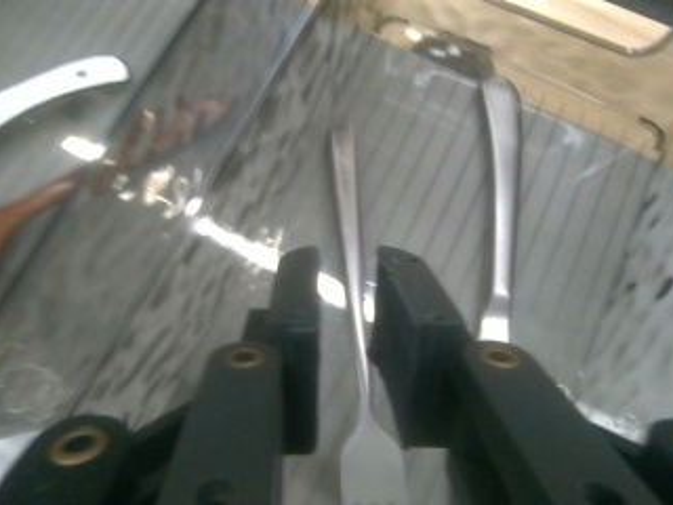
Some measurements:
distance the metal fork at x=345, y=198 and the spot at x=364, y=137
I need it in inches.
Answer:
1.3
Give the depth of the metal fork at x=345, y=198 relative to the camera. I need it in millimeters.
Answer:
205
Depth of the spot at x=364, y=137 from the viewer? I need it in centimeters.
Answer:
21.7
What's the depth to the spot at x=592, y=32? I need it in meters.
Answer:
0.200
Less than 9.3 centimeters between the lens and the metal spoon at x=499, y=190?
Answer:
no
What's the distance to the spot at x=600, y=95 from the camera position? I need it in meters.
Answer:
0.219
